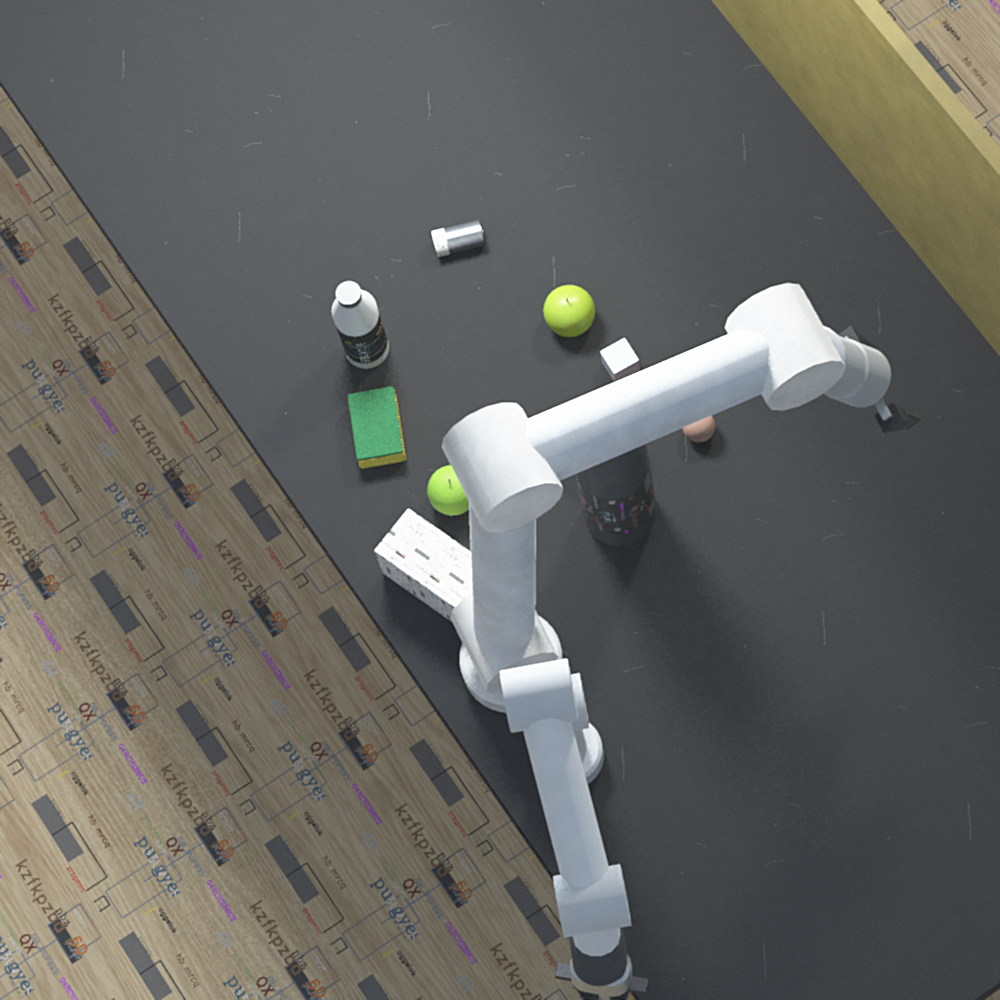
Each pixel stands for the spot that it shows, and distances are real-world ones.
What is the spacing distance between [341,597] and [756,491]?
107.0 cm

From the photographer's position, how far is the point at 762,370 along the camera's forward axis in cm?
351.5

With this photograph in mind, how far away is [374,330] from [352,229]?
0.207m

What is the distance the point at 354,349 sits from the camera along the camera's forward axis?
4.115 metres

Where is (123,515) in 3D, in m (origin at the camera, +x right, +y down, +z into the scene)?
(-0.567, 0.023, 5.046)

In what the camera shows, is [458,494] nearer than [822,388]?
No

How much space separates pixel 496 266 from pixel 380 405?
9.57 inches

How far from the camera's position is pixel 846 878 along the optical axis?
3.872 meters

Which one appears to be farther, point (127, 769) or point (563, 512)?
point (127, 769)

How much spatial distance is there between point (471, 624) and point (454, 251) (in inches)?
21.81

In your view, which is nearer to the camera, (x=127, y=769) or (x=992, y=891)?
(x=992, y=891)

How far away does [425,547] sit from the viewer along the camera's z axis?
398.8 centimetres

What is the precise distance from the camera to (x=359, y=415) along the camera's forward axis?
161.83 inches

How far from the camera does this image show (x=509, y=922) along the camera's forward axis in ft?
15.614

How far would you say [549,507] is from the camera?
348.2 centimetres

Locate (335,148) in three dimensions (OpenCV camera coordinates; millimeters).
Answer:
(-210, -450, 4283)

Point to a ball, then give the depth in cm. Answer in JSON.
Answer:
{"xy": [700, 430], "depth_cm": 405.4}

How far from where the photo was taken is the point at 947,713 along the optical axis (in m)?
3.931

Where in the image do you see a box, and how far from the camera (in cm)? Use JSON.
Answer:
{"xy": [426, 563], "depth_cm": 398.0}
